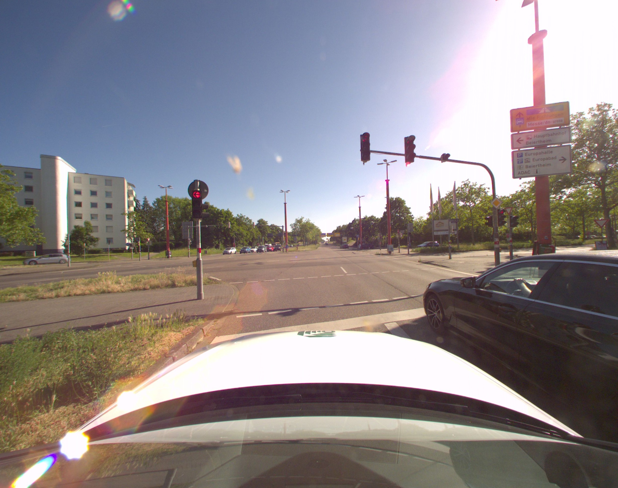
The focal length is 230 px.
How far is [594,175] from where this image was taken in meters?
22.9

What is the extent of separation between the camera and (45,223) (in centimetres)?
4715

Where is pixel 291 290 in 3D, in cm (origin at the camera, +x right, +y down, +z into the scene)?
(-76, 164, 797)

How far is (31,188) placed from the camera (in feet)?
162

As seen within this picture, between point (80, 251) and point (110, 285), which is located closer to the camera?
point (110, 285)

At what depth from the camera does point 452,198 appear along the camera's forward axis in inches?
1485

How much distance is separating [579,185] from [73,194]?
289 ft

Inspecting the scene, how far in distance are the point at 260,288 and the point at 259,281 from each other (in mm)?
1642

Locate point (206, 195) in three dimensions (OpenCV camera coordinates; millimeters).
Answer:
(-3251, -1414, 7037)

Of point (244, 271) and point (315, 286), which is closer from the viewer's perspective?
point (315, 286)

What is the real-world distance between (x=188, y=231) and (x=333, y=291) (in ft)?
136

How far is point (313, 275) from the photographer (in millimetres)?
11635

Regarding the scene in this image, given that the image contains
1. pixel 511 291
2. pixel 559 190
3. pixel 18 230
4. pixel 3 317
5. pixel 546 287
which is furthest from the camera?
pixel 18 230

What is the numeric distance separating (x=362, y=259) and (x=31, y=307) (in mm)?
19256

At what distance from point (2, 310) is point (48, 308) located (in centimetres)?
137

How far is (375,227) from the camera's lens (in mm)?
72849

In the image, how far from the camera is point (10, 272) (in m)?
20.3

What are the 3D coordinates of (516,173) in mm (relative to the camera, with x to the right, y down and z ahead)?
(8503, -2849, 9693)

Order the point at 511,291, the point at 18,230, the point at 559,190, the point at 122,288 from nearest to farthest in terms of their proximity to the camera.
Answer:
the point at 511,291
the point at 122,288
the point at 559,190
the point at 18,230

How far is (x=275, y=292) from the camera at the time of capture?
24.7 ft

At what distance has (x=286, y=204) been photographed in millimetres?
48391

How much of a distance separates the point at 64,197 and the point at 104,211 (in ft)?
22.4

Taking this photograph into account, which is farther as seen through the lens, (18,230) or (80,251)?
(80,251)
